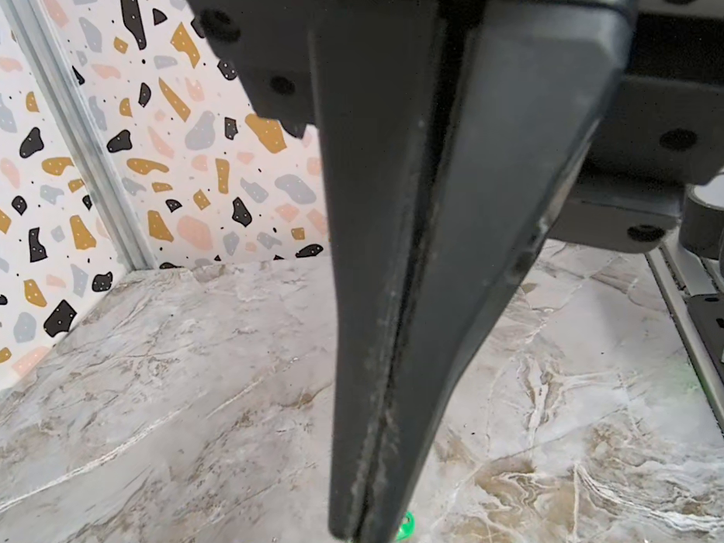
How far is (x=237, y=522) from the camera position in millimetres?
379

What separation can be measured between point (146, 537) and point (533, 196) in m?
0.41

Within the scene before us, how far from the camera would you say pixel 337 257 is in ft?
0.27

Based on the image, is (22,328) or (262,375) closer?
(262,375)

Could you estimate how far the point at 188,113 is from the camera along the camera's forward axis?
2.438ft

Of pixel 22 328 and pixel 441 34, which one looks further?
pixel 22 328

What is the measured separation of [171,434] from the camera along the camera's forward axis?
0.48 meters

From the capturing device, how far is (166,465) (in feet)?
1.45

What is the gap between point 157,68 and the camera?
723 mm

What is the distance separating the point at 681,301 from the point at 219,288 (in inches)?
21.01

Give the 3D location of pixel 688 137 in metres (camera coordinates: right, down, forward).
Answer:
(0.060, -0.022, 0.102)

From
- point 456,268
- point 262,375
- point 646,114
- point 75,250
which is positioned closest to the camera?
point 456,268

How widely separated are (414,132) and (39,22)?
2.692ft

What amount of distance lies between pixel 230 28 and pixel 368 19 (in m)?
0.03

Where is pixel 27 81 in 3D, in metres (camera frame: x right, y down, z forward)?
(-0.450, -0.235, 0.713)

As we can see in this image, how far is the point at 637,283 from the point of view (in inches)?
21.15

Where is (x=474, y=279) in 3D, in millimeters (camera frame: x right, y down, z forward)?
(16, 2, 77)

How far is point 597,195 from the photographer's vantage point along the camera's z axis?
0.381ft

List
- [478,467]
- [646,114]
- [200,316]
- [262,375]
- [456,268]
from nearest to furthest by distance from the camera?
[456,268], [646,114], [478,467], [262,375], [200,316]

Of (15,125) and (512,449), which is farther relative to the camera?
(15,125)

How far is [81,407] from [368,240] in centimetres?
56.7

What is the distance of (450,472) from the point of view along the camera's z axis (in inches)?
15.13
